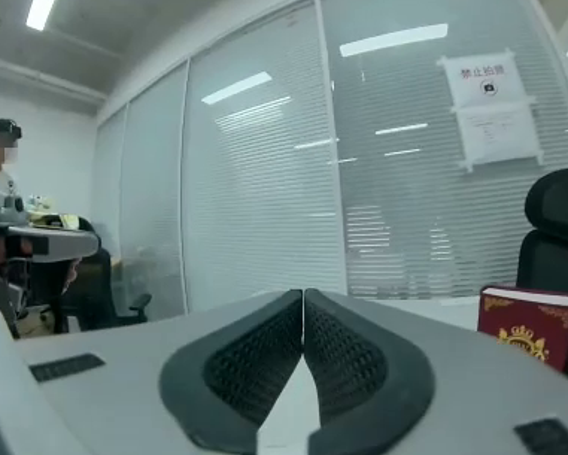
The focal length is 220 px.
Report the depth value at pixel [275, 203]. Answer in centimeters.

Around 110.9 cm.

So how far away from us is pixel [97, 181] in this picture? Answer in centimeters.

The camera is 246.2 cm from pixel [97, 181].

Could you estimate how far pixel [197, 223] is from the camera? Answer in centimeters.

Around 141.8 cm.

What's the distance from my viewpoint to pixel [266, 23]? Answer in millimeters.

1054 mm or so.

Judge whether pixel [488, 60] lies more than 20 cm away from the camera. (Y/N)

Y

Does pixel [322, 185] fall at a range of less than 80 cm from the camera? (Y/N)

N

